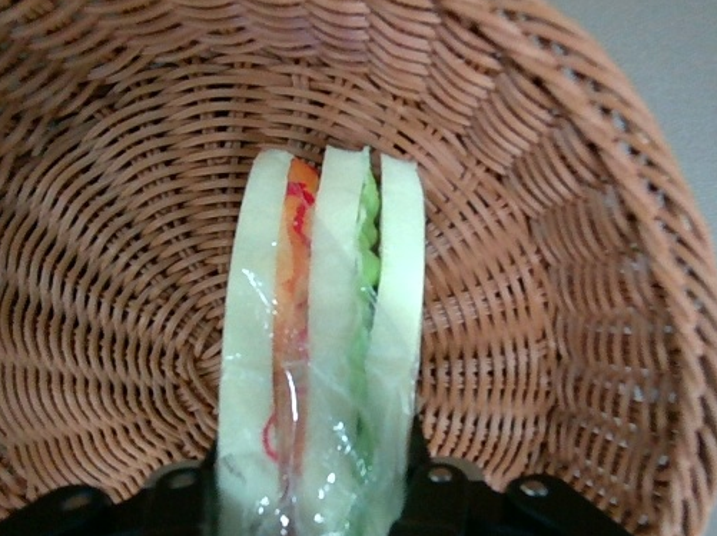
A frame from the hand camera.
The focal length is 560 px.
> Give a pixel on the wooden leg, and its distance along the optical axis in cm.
I don't see a wooden leg.
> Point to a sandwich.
(324, 302)
